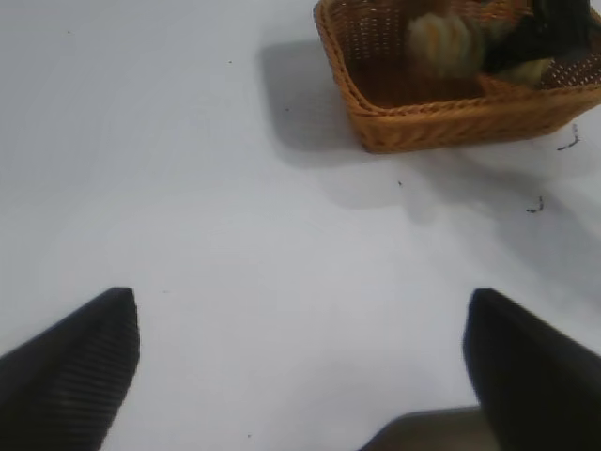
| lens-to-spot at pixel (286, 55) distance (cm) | 57.7 |
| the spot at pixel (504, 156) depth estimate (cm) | 48.1 |
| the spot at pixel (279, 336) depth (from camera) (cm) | 37.7 |
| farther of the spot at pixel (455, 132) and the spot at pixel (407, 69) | spot at pixel (407, 69) |
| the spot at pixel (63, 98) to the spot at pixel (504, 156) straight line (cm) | 47.5 |
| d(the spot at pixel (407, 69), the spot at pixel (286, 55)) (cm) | 14.2 |
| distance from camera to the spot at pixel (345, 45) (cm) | 53.2 |
